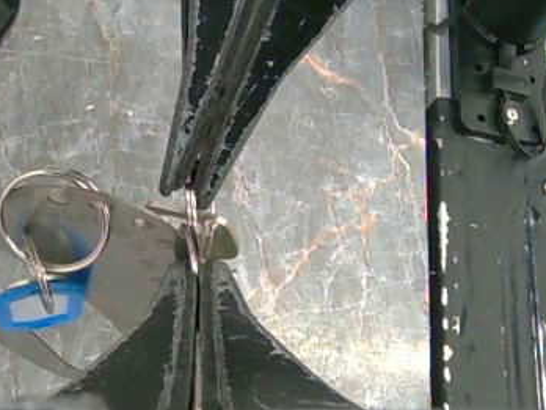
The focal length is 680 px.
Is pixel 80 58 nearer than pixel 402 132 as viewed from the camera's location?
Yes

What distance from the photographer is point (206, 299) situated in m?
0.12

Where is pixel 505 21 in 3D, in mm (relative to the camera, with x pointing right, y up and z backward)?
(155, 124, -470)

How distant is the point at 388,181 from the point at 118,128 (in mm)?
172

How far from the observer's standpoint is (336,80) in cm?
45.5

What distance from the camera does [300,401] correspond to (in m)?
0.08

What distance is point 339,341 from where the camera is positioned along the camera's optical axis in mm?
391

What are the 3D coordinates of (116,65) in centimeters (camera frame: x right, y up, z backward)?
(-9.8, 8.7, -41.4)

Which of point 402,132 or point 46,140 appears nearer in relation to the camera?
point 46,140

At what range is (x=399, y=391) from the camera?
1.281ft

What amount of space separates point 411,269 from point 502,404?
9.1 centimetres

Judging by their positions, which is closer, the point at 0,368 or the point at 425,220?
the point at 0,368

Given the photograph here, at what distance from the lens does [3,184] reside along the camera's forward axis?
14.46 inches

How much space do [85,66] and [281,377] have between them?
0.36 m

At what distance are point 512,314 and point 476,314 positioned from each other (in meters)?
0.02

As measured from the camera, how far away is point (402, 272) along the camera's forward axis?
1.370 ft

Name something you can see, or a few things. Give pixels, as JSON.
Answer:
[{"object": "blue tag", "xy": [30, 303]}, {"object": "small round ring", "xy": [52, 223]}]

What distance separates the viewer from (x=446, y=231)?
0.44 m
